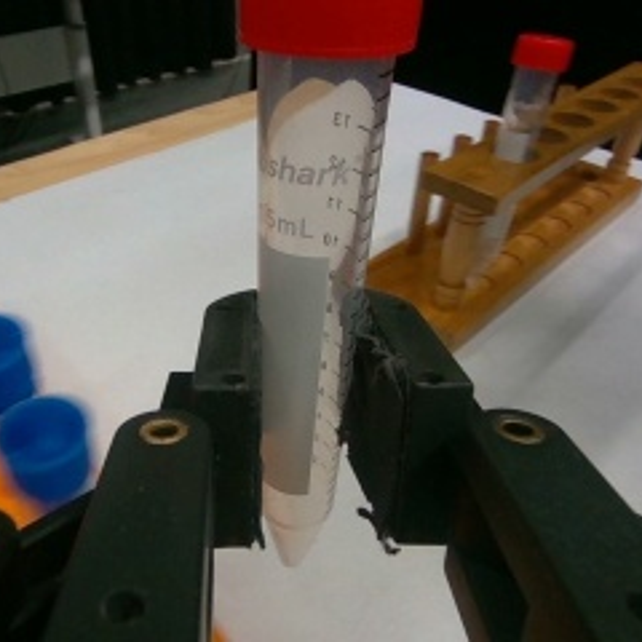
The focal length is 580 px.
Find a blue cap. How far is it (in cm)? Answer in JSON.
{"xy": [41, 434], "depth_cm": 9.8}
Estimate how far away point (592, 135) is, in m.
0.277
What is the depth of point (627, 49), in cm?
82.0
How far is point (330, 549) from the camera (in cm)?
20.3
